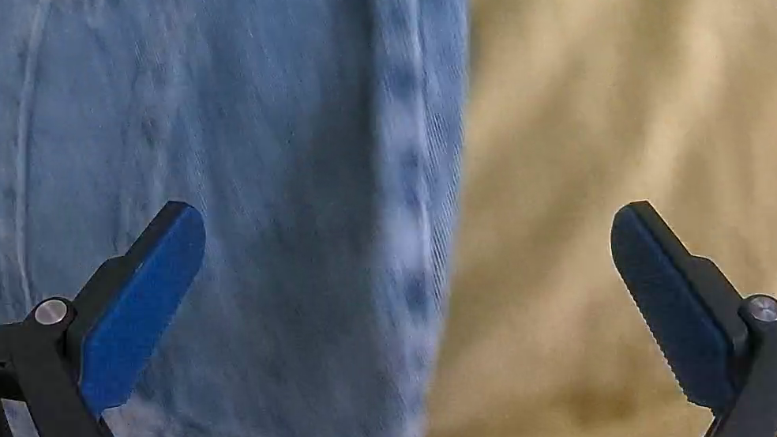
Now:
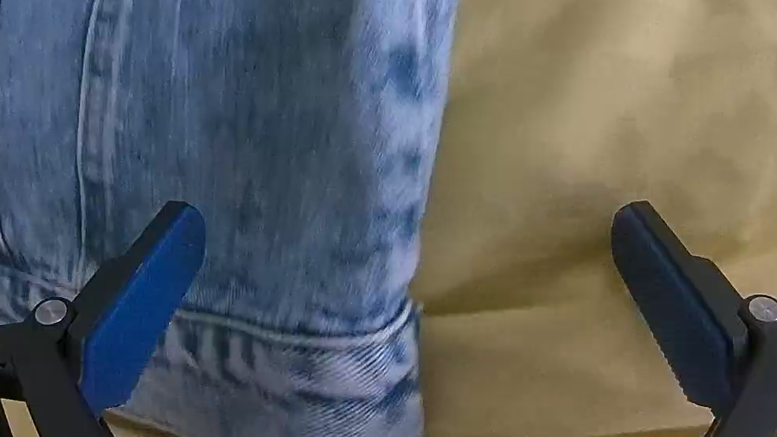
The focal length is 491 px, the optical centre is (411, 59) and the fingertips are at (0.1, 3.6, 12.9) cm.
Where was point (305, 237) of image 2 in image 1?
[332, 400]
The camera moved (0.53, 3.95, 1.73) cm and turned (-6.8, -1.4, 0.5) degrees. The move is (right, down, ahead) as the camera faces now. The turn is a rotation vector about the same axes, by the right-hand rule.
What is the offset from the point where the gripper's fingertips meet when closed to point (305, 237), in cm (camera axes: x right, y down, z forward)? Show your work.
Match in image 1: (332, 400)
Lens distortion: too large to triangulate
Depth by eye ≈ 9.4 cm
Right of the camera ≈ -2.2 cm
Down from the camera ≈ 3.6 cm
Offset = (right, down, depth) - fingertips = (-2.2, 3.6, 9.4) - (0.1, 3.6, 12.9) = (-2.3, 0.0, -3.5) cm
Would closing now pinch that exact spot? maybe
